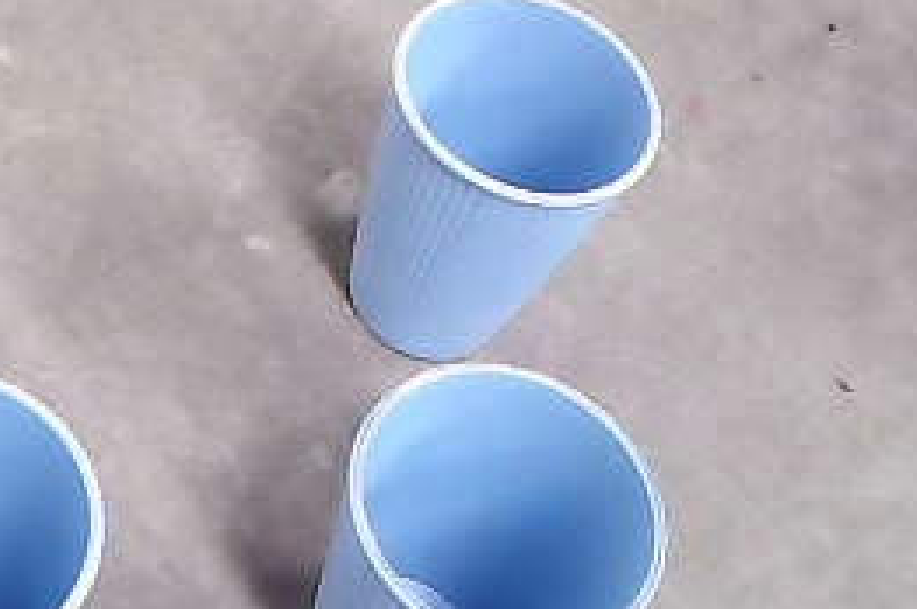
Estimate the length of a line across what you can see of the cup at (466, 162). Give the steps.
Actual span ≈ 12.0 cm
Edge pixels: (350, 289), (597, 21)
Span in the image = √((597 − 350)² + (289 − 21)²) = 364 px
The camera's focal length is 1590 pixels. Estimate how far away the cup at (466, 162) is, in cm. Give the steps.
Distance from the camera = focal length × actual span ÷ span in the image = 1590 × 12.0 ÷ 364 = 52.4 cm
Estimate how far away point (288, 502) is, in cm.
51.6
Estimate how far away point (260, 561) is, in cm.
50.3
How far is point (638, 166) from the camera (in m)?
0.464
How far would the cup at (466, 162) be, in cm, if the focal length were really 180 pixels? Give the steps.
Distance from the camera = focal length × actual span ÷ span in the image = 180 × 12.0 ÷ 364 = 5.9 cm
